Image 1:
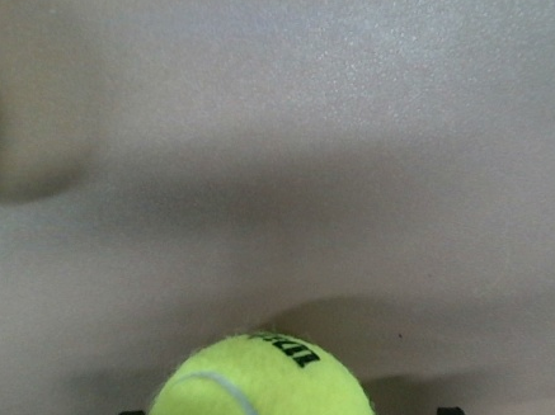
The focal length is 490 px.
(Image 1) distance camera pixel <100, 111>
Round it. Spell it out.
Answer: sixteen centimetres
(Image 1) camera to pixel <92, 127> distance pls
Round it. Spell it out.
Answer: sixteen centimetres
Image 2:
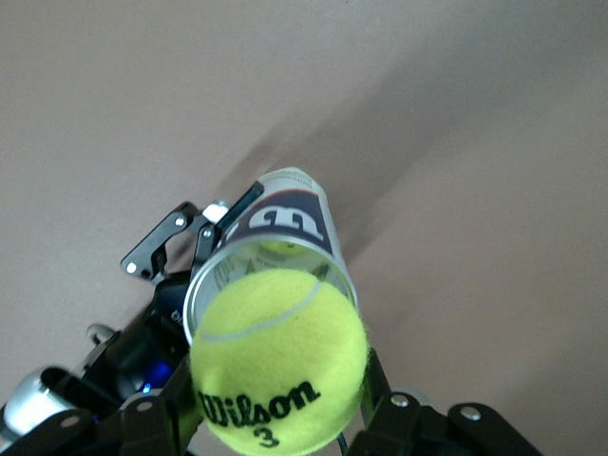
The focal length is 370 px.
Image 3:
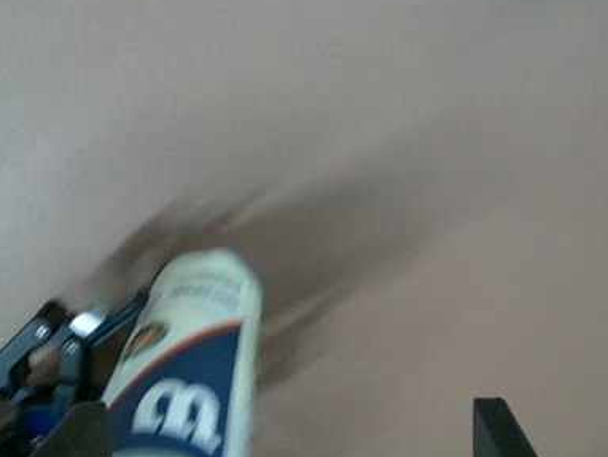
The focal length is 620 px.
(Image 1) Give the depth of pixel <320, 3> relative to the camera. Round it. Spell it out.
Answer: fifteen centimetres
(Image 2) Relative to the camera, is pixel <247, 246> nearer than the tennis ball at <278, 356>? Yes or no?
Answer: no
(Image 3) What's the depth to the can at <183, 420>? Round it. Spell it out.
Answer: twenty-six centimetres
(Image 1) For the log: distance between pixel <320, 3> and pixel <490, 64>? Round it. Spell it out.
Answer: five centimetres
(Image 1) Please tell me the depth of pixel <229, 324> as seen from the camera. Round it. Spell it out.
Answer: seventeen centimetres
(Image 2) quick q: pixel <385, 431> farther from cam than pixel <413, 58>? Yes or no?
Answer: no
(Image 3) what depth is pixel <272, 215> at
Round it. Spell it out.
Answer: forty-two centimetres
